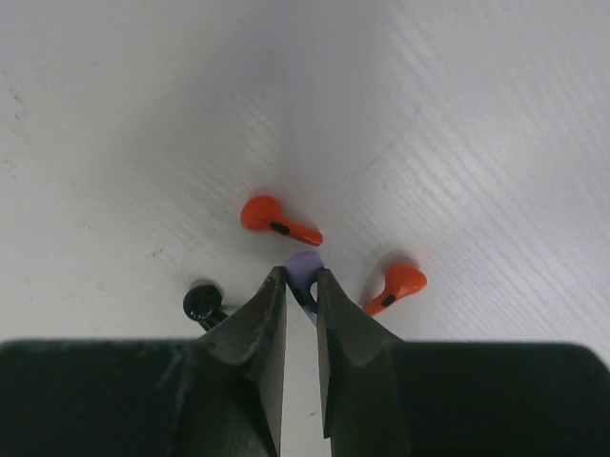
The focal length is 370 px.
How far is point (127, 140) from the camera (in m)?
0.139
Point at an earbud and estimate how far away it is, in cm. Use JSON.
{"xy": [405, 280], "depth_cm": 14.5}
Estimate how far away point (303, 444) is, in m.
0.215
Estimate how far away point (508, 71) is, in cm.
11.7
